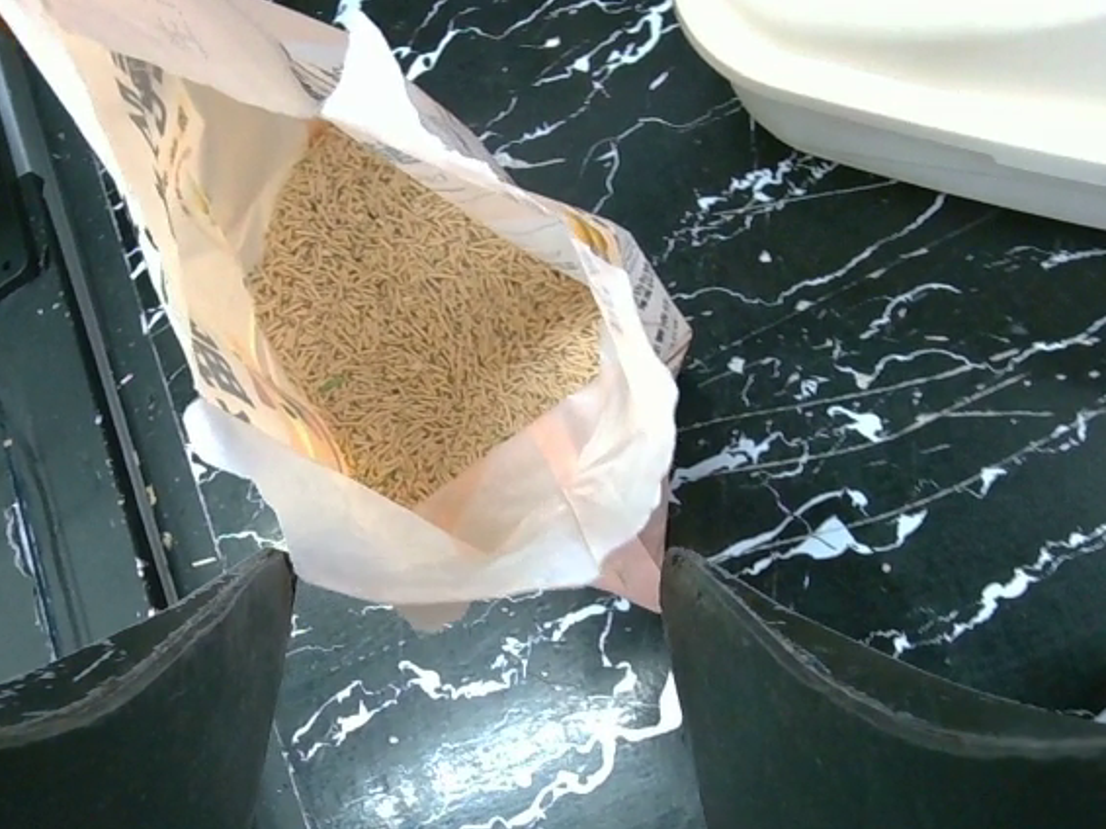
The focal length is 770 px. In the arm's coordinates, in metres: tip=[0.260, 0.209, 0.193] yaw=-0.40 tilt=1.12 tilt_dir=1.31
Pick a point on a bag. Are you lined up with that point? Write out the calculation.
Bag: at (231, 63)
Where the gripper would land if lowered vertically: (479, 573)
Gap right in the picture ≈ -0.030 m
Gap up in the picture ≈ 0.083 m
Picture right, in the arm's axes = (cos(yaw), sin(yaw)) = (cos(-0.40), sin(-0.40)) = (0.921, -0.389)
Picture up, in the arm's axes = (-sin(yaw), cos(yaw)) = (0.389, 0.921)
Move = gap right × picture right + gap up × picture up = -0.030 × (0.921, -0.389) + 0.083 × (0.389, 0.921) = (0.005, 0.088) m
New position = tip + move = (0.260, 0.209) + (0.005, 0.088) = (0.265, 0.297) m
Length of the move = √(0.005² + 0.088²) = 0.088 m
Lined up (within 0.02 m)? 0.088 ≥ 0.02, so no
